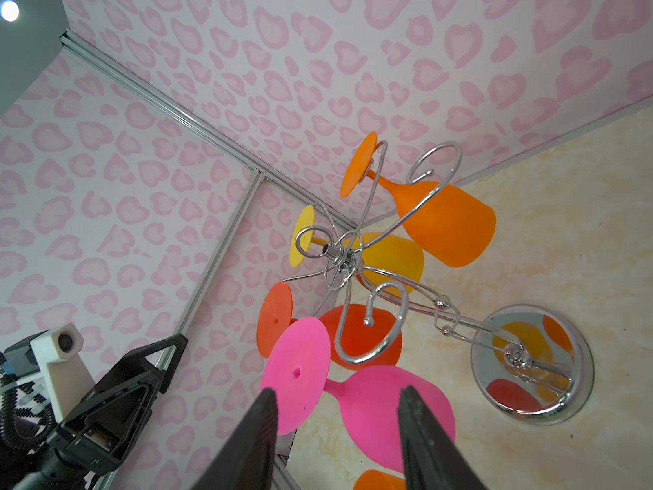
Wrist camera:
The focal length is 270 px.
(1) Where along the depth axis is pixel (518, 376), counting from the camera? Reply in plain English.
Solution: 357 millimetres.
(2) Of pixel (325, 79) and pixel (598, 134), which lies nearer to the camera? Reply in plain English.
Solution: It looks like pixel (598, 134) is nearer.
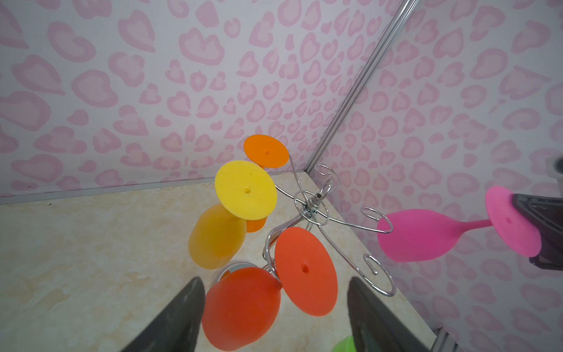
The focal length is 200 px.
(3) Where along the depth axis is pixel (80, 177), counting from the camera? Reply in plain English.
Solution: 489 millimetres.
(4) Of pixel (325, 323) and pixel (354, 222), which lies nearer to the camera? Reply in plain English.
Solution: It looks like pixel (325, 323) is nearer.
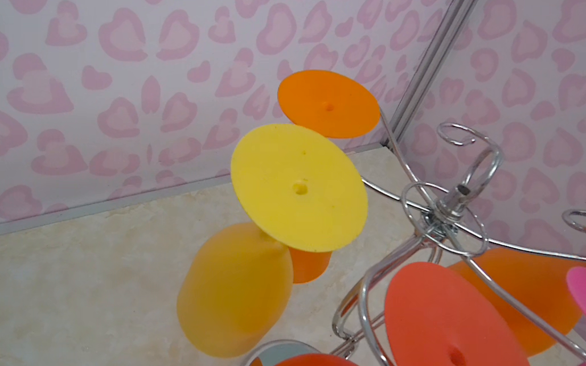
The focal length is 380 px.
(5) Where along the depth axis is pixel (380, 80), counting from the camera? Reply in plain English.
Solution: 827 millimetres.
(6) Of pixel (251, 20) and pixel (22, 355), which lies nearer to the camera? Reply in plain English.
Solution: It looks like pixel (22, 355) is nearer.
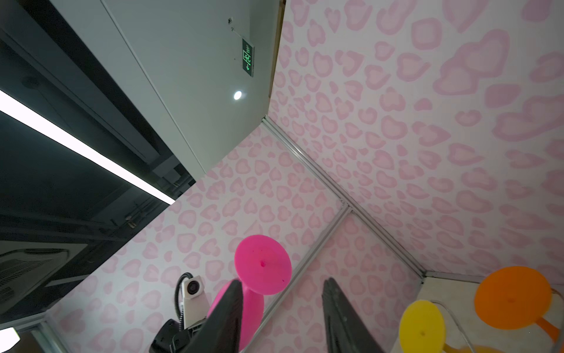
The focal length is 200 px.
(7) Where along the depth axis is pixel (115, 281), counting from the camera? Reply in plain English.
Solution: 704 millimetres.
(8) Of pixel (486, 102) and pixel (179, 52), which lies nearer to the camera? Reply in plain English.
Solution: It looks like pixel (486, 102) is nearer.
